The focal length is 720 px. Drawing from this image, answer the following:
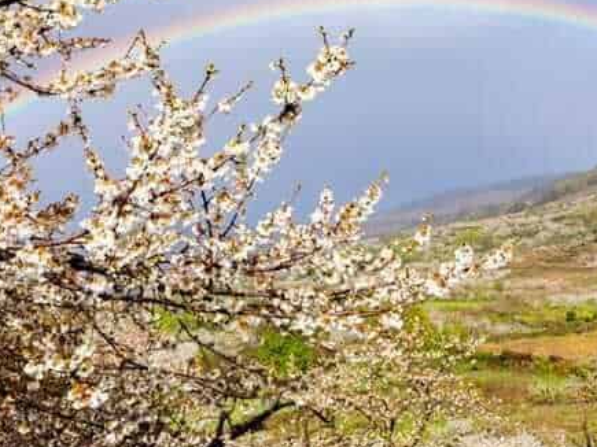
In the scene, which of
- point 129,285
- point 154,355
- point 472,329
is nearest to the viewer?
point 129,285

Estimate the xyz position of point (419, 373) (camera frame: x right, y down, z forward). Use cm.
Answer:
(365, 448, 2134)

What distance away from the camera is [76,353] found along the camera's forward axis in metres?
6.86

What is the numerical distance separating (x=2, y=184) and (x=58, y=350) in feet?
9.63

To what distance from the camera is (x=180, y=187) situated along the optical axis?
23.3ft

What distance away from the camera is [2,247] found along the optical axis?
5552 millimetres

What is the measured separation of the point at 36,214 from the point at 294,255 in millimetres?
2742

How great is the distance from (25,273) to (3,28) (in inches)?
81.0

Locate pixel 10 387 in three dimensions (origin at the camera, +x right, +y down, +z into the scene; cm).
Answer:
(-292, 169, 810)

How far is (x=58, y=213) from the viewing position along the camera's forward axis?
8.78m

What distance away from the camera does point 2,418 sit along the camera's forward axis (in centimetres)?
1708

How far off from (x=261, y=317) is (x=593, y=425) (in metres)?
30.3

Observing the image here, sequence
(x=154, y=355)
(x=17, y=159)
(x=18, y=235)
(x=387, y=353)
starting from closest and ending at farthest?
(x=18, y=235) < (x=17, y=159) < (x=154, y=355) < (x=387, y=353)

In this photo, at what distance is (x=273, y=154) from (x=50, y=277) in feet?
8.03

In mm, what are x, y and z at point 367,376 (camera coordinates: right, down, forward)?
(1951, 4205, 19923)

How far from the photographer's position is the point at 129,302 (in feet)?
23.3

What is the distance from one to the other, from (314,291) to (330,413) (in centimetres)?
1023

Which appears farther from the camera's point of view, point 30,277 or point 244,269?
point 244,269

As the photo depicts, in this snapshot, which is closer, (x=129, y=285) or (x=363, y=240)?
(x=129, y=285)

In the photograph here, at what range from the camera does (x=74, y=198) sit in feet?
29.4

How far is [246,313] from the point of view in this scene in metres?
7.46

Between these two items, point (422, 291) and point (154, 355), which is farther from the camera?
point (154, 355)

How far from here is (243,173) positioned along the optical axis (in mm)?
7620
